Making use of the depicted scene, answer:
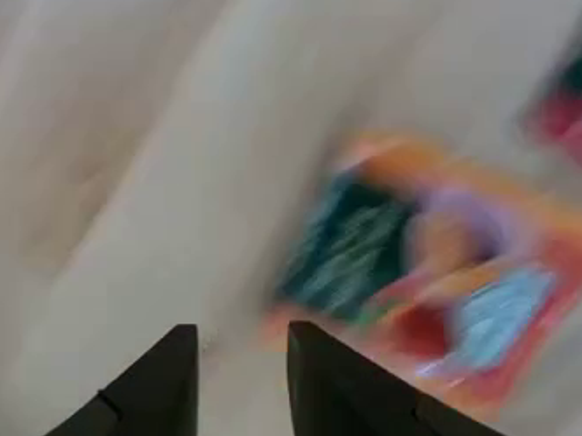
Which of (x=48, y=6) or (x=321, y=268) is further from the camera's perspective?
(x=321, y=268)

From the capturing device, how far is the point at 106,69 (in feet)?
0.471

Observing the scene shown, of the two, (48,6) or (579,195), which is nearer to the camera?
(48,6)

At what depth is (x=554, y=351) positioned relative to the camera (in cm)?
18.1

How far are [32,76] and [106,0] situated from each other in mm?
27

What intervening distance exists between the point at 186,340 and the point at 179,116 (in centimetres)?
7.4

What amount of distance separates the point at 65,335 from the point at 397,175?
108 millimetres

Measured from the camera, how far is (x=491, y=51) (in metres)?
0.151

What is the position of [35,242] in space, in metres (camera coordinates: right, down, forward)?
(-0.074, 0.007, 0.157)

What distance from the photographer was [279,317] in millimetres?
170

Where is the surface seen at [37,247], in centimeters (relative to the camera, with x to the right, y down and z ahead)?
(-7.4, 0.9, 15.7)

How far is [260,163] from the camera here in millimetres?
155

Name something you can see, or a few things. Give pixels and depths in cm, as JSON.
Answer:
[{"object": "blurred orange tea sachet", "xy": [440, 274], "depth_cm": 17.0}]

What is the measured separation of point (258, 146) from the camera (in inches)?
6.04

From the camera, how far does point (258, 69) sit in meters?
0.147

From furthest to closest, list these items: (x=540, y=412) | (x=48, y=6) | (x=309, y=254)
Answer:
(x=540, y=412) > (x=309, y=254) > (x=48, y=6)

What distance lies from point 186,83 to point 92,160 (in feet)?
0.110

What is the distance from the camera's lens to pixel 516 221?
166mm
